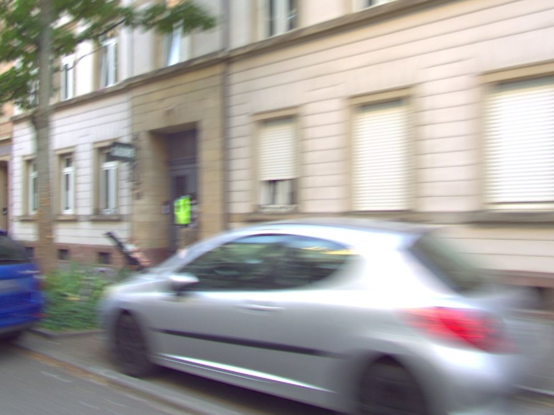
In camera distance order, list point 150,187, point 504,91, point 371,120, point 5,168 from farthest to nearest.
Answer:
point 5,168
point 150,187
point 371,120
point 504,91

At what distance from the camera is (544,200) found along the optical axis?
710 centimetres

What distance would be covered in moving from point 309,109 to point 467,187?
3.02m

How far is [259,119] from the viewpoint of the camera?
9.52 m

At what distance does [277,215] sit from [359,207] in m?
1.76

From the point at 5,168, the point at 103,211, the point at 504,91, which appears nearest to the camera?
the point at 504,91

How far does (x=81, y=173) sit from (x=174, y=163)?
10.8 ft

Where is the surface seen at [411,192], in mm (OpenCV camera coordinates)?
(2104, -229, 7939)

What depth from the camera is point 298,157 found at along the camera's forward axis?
900cm

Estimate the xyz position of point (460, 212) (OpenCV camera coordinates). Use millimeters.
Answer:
(2674, 78, 7495)

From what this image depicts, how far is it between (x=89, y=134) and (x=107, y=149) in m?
0.80

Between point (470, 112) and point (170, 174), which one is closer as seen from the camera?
point (470, 112)

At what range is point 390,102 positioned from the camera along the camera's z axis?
8259 mm

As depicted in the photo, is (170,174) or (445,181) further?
(170,174)

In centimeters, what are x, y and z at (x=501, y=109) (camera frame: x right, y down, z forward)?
(320, -138, 741)

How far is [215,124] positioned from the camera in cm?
992

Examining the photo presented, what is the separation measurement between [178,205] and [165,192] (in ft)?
1.47

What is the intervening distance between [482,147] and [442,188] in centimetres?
78

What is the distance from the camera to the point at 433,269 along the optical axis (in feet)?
10.3

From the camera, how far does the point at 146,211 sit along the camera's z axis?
11.2m

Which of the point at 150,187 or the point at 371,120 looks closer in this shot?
the point at 371,120

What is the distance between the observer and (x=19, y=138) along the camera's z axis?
49.4 ft

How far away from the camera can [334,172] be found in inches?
339
